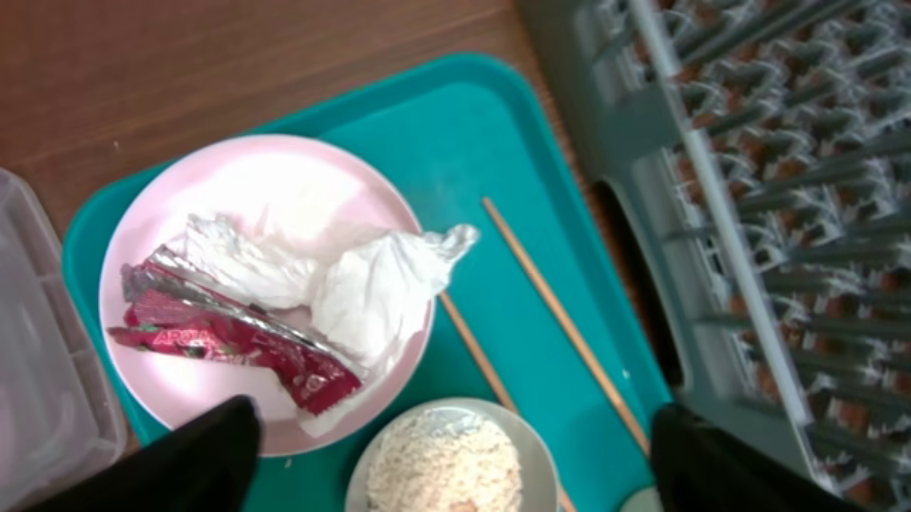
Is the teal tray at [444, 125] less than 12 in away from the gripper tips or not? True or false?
true
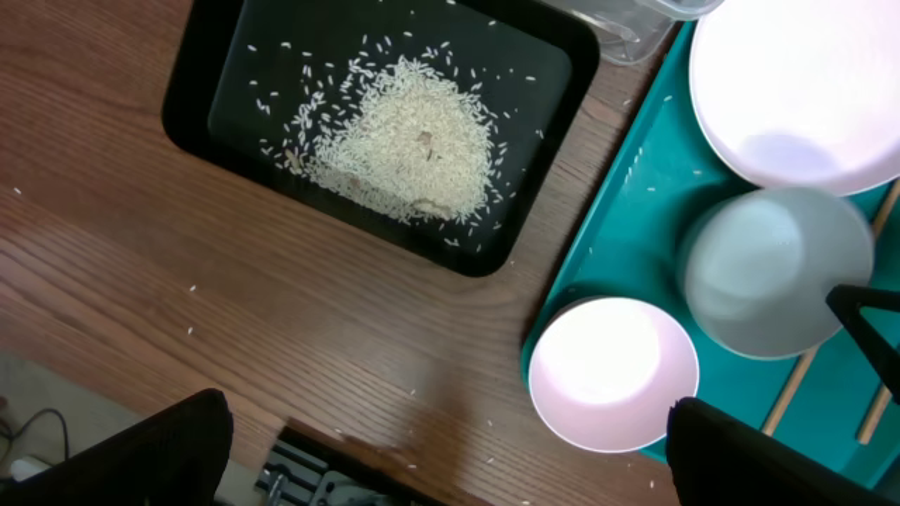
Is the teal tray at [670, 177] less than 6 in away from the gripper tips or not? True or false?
false
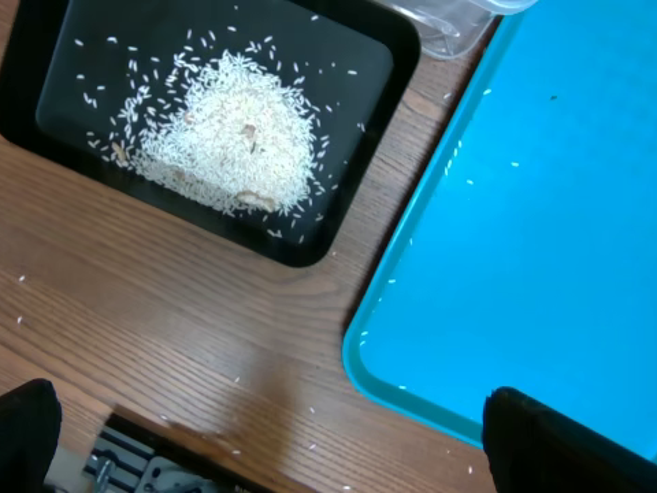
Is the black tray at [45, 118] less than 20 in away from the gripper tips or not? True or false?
true
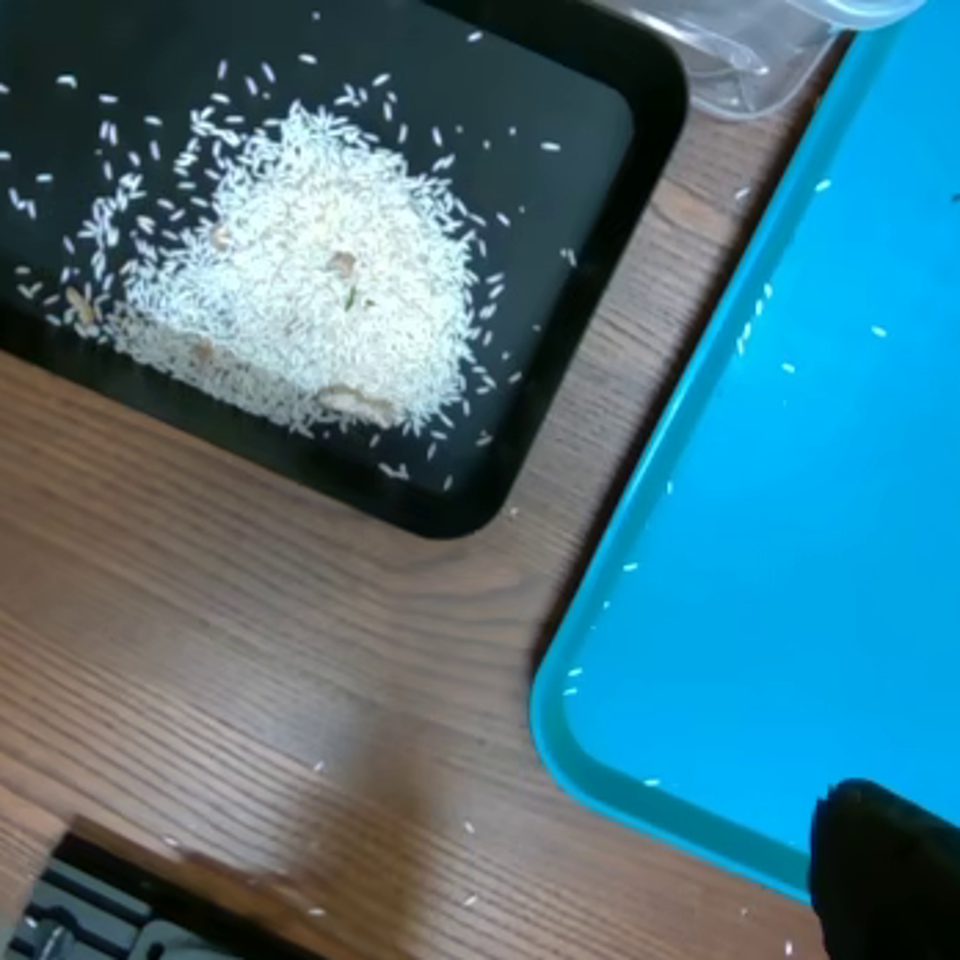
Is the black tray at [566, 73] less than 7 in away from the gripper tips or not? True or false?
false
